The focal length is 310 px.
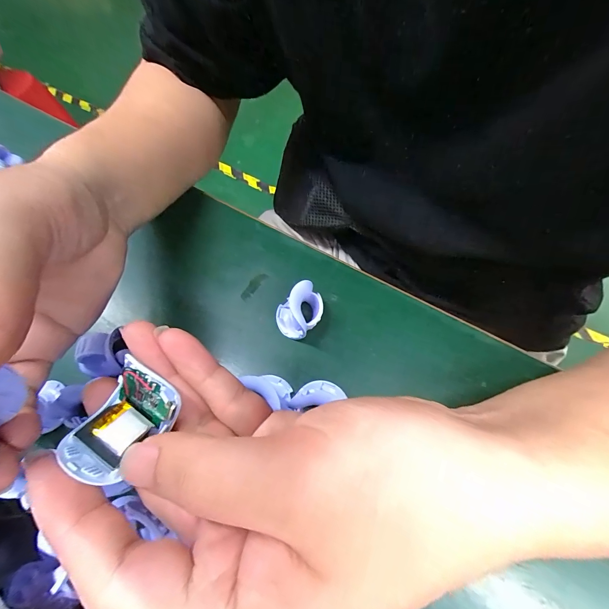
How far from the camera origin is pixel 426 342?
21.9 centimetres

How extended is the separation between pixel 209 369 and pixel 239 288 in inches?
4.87

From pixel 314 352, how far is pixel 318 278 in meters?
0.062

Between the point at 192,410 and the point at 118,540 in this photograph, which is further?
the point at 192,410

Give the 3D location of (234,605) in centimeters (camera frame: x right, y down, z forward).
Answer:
(-1.8, 7.8, 7.9)

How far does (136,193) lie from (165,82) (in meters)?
0.136

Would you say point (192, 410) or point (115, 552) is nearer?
point (115, 552)

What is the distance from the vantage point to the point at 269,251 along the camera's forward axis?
25.9 centimetres

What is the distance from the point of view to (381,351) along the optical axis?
0.218 m

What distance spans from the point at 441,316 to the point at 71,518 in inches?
8.97

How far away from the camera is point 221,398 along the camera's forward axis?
12.7 centimetres

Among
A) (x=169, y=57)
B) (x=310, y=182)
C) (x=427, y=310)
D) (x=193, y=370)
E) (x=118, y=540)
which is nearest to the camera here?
(x=118, y=540)

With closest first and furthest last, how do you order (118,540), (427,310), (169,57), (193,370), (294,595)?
(294,595), (118,540), (193,370), (427,310), (169,57)

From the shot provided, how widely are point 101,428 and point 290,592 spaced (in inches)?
3.31

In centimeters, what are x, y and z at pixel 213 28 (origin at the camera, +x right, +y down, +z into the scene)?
(-7.3, -22.0, 25.0)

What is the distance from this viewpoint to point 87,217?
146 mm

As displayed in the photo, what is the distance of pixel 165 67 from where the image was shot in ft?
0.919

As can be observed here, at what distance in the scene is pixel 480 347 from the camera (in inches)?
8.59

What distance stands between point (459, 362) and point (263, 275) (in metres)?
0.157

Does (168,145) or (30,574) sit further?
(168,145)

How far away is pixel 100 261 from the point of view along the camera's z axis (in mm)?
166

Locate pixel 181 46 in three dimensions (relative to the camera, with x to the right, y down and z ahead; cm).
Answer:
(-10.3, -21.5, 26.0)

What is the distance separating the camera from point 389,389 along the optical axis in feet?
0.669
